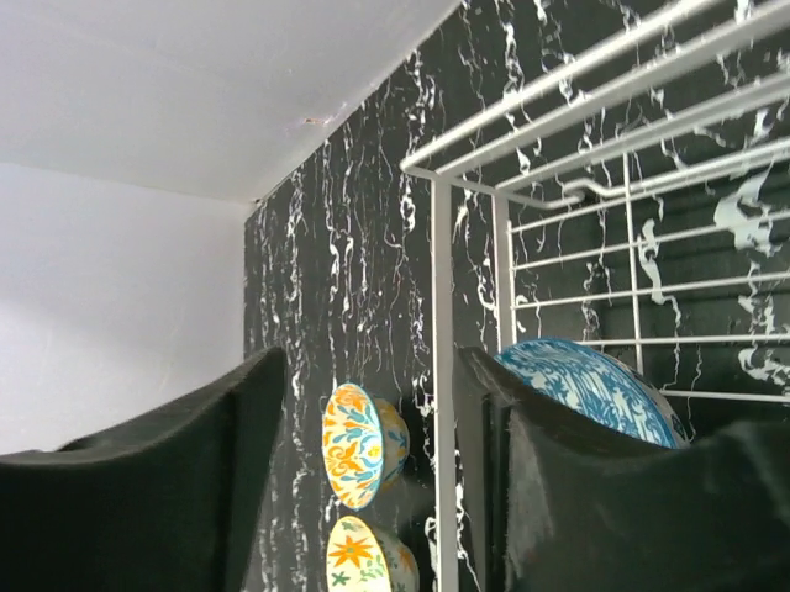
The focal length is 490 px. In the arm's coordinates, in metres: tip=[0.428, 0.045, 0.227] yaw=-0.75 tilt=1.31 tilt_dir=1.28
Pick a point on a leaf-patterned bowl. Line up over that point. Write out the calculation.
Leaf-patterned bowl: pixel (368, 560)
Spot straight below the gripper: (708, 365)
Offset right in the picture: about -0.324 m
Offset up in the picture: about -0.185 m
Picture right, in the arm's axes = (cos(yaw), sin(yaw)) = (cos(-0.75), sin(-0.75)) = (0.732, -0.682)
Picture up, in the arm's axes = (-sin(yaw), cos(yaw)) = (0.682, 0.732)
Move = offset right * picture right + offset up * picture up = -0.324 * (0.732, -0.682) + (-0.185) * (0.682, 0.732) = (-0.363, 0.086) m
Goal = tip + move = (0.428, 0.045) + (-0.363, 0.086) = (0.065, 0.131) m
Distance to move = sqrt((-0.363)^2 + 0.086^2) = 0.373 m
Lined up to begin with (within 0.02 m)? 0.373 >= 0.02, so no
